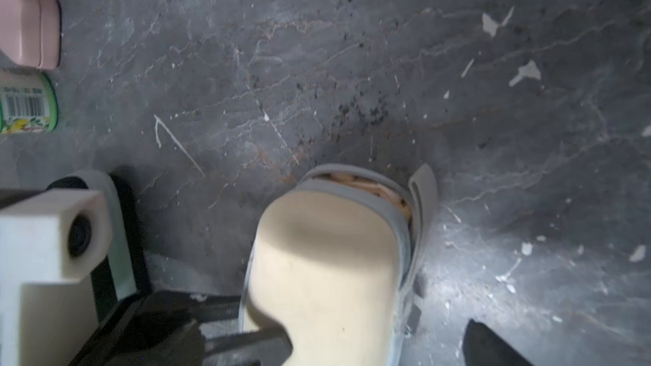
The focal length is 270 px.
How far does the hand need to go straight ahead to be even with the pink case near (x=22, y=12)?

about 0.204 meters

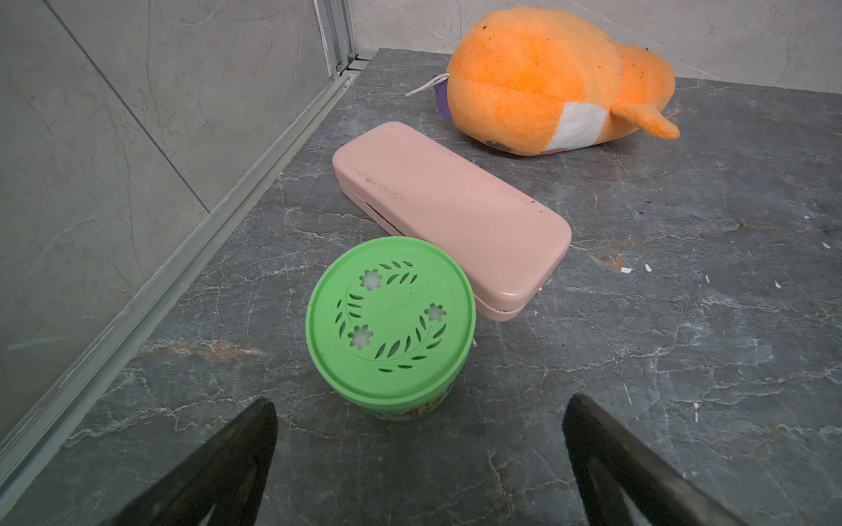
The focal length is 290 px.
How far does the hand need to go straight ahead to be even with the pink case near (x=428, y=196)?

about 0.124 meters

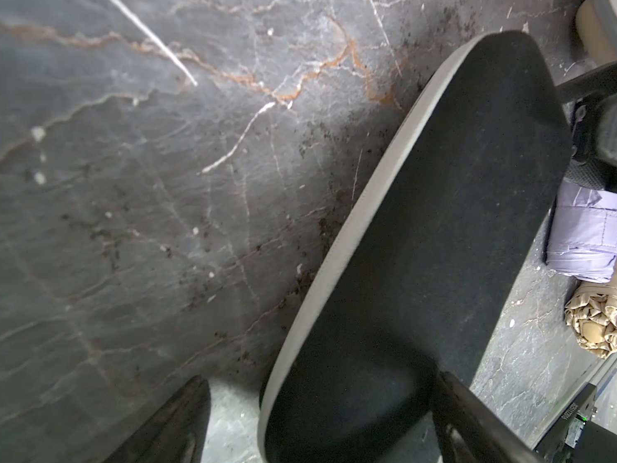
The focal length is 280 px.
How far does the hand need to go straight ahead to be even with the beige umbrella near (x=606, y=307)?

about 0.156 meters

